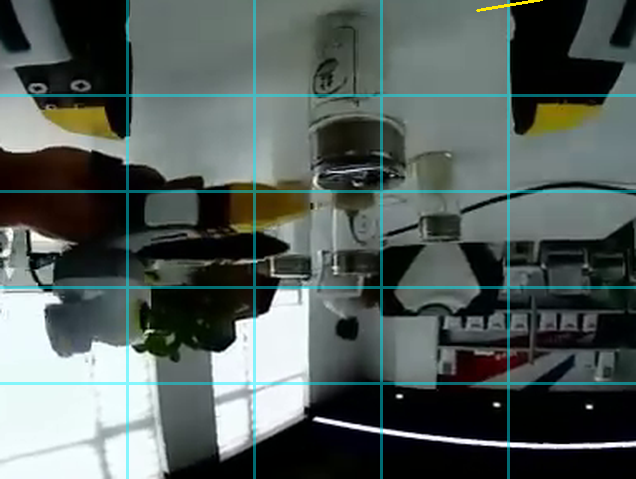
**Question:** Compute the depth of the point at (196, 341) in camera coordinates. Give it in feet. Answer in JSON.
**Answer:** {"estimate_ft": 3.3}

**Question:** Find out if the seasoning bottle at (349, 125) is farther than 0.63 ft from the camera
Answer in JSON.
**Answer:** {"estimate": false}

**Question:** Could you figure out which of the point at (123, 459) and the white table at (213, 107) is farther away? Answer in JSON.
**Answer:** {"estimate": "point at (123, 459)"}

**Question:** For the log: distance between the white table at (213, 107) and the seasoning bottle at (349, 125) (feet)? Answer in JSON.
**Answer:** {"estimate_ft": 0.5}

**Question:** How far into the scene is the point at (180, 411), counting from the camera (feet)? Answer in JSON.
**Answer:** {"estimate_ft": 8.6}

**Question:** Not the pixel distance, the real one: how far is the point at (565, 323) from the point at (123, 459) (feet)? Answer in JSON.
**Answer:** {"estimate_ft": 17.7}

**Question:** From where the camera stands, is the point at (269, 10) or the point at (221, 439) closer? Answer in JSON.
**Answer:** {"estimate": "point at (269, 10)"}

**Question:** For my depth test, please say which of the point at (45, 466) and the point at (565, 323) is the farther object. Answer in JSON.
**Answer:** {"estimate": "point at (565, 323)"}

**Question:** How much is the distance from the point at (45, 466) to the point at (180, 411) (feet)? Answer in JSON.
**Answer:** {"estimate_ft": 4.4}

